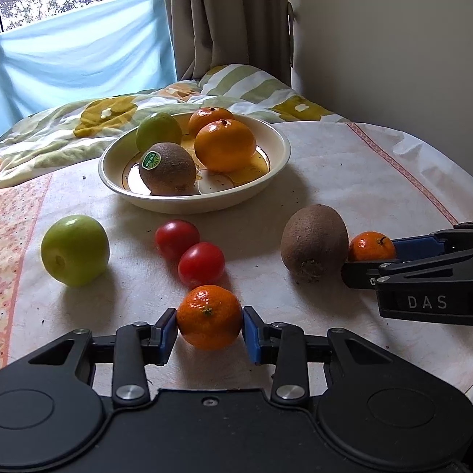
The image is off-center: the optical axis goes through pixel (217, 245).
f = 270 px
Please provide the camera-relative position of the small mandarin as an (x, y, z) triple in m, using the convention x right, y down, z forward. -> (0.000, 0.031, 0.132)
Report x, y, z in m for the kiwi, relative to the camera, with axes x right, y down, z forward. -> (-0.036, -0.073, 0.224)
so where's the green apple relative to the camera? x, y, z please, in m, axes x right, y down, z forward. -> (-0.095, -0.002, 0.173)
